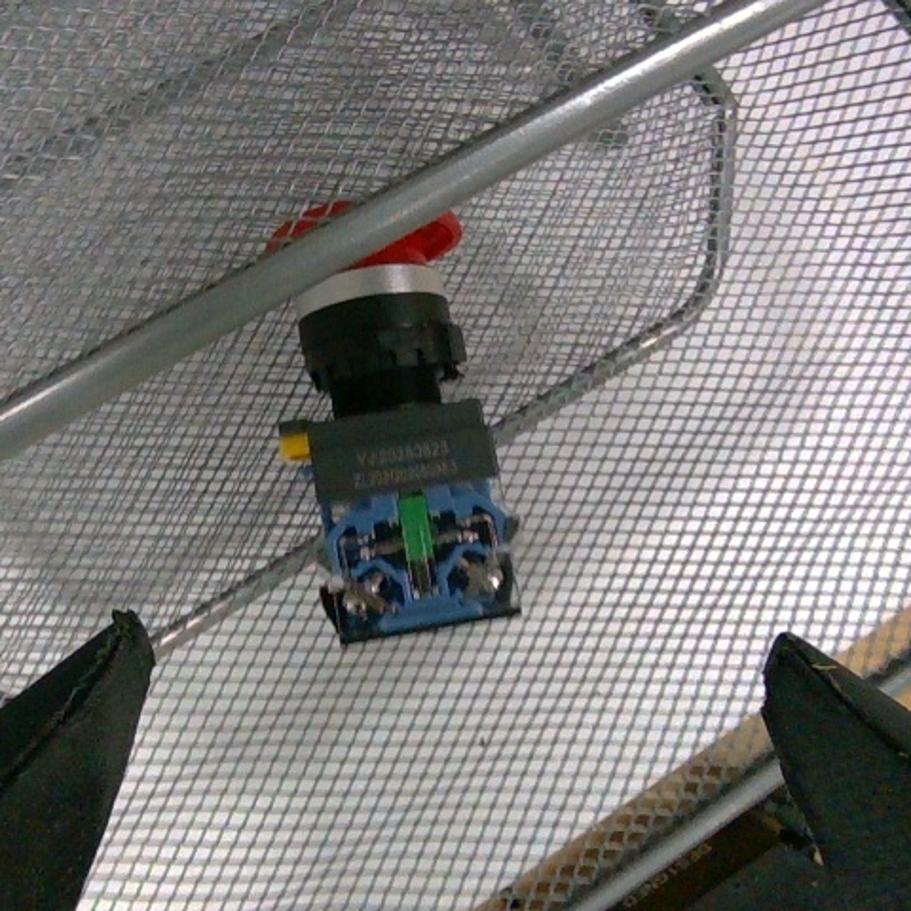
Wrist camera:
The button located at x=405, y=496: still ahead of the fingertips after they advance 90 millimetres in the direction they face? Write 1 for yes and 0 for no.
0
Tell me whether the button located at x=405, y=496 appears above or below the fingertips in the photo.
Above
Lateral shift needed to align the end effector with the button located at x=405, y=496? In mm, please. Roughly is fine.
Left 4 millimetres
